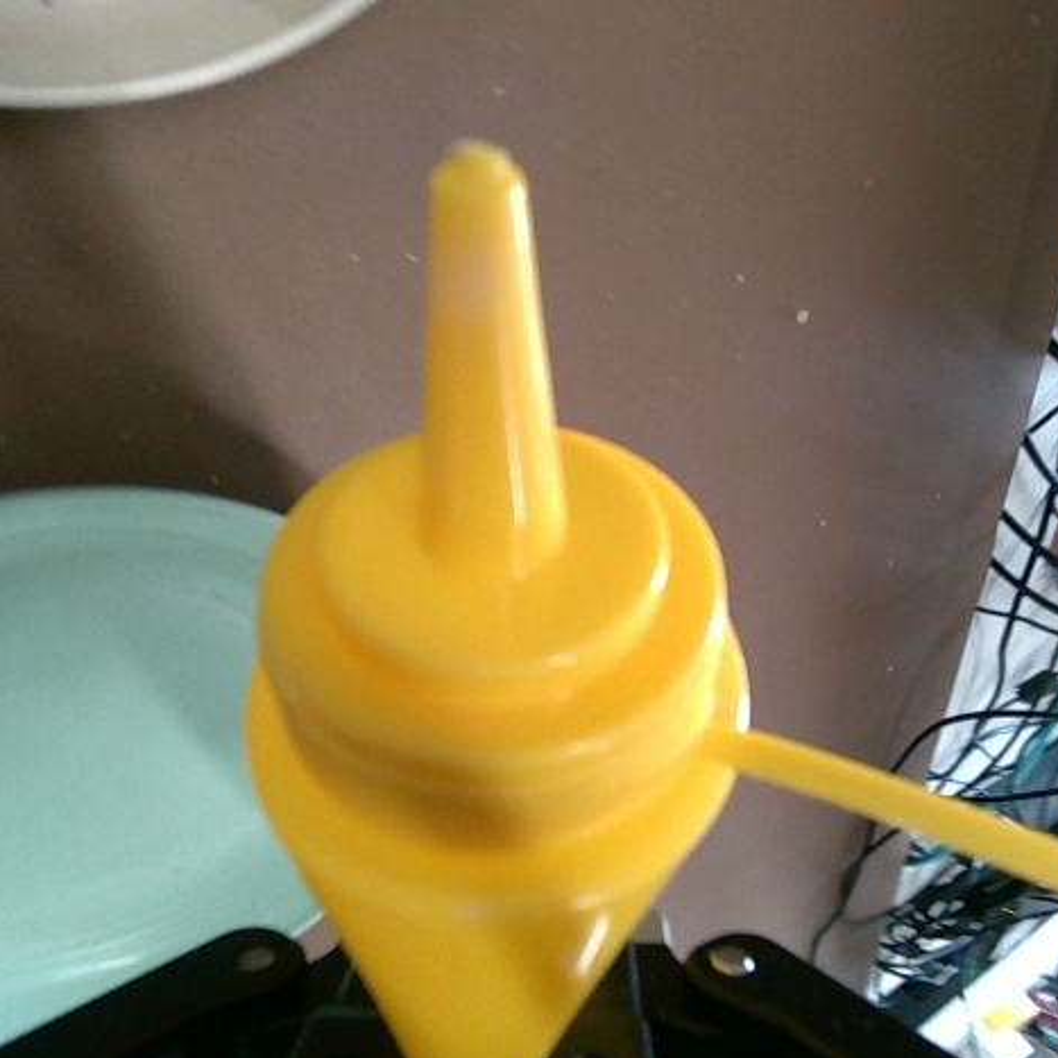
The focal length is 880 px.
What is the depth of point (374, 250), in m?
0.214
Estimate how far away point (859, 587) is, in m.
0.441
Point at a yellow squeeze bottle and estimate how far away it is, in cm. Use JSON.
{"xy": [499, 669], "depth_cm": 13.4}
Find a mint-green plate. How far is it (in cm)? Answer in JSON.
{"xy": [62, 832], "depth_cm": 25.4}
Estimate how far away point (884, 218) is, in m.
0.305
